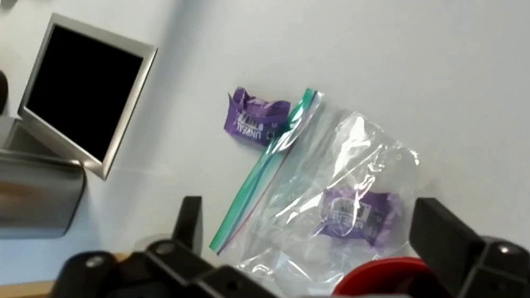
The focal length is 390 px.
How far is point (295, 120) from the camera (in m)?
0.357
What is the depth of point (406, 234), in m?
0.297
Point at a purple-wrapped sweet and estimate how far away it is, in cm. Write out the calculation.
Pixel: (256, 120)
Edges: (248, 139), (261, 99)
Span in the image = √((261 − 248)² + (139 − 99)²) = 42 px
Actual span ≈ 4.1 cm
Distance from the camera = focal length × actual span / span in the image = 390 × 4.1 / 42 = 38.1 cm
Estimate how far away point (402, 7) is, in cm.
32.1
